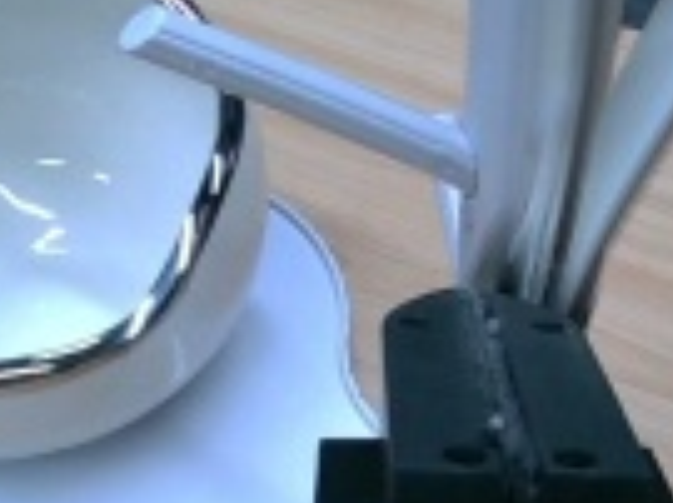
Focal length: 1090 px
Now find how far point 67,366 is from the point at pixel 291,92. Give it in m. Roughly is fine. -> Approximately 0.11 metres.
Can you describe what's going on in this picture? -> A glossy white bowl with a shiny metallic rim sits on a pale, curved-edged surface, with a light wood-grain surface behind it. A pale metal post rises on the right, with a rod sticking out from it over the bowl's edge. A dark block with small holes fills the lower right corner.
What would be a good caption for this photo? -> Metal rod reaching over a shiny-rimmed white bowl
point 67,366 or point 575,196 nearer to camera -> Pretty sure it's point 575,196.
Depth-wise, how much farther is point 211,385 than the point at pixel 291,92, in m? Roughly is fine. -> The gap is 0.15 metres.
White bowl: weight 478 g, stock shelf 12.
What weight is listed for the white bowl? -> The white bowl's listed weight is 478 g.
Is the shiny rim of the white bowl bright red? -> No, it's a metallic silver colour.
